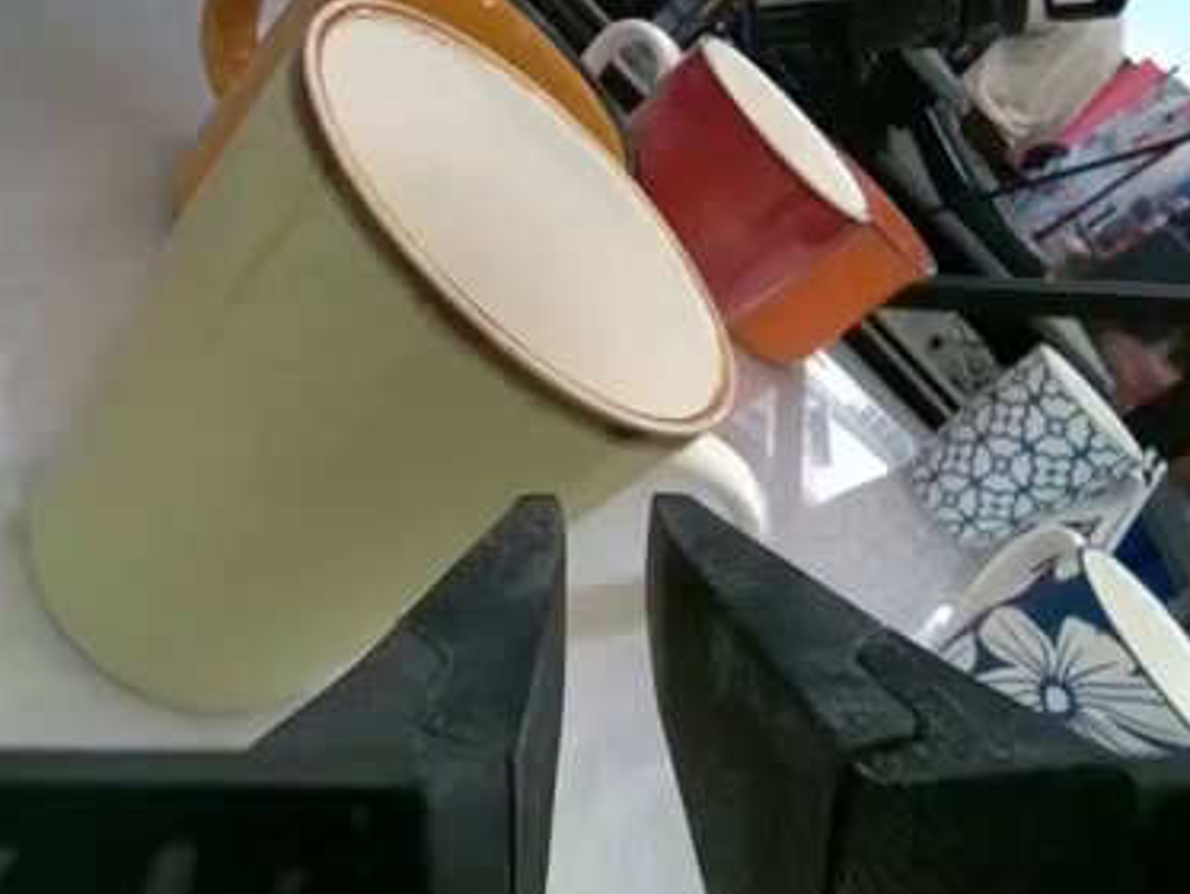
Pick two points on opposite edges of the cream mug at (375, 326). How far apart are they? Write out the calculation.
Physical size ≈ 12.3 cm
Edge pixels: (71, 438), (661, 222)
Size in pixels = √((661 − 71)² + (438 − 222)²) = 628 px
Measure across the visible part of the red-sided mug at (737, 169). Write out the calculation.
Physical size ≈ 8.9 cm
Edge pixels: (672, 71), (805, 271)
Size in pixels = √((805 − 672)² + (271 − 71)²) = 240 px
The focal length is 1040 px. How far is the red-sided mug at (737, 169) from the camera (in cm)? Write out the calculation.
Depth = focal length × physical size / size in pixels = 1040 × 8.9 / 240 = 38.6 cm
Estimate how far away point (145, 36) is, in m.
0.364
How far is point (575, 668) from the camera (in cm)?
30.7
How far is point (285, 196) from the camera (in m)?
0.149
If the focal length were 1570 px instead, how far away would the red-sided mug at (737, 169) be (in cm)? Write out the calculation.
Depth = focal length × physical size / size in pixels = 1570 × 8.9 / 240 = 58.2 cm
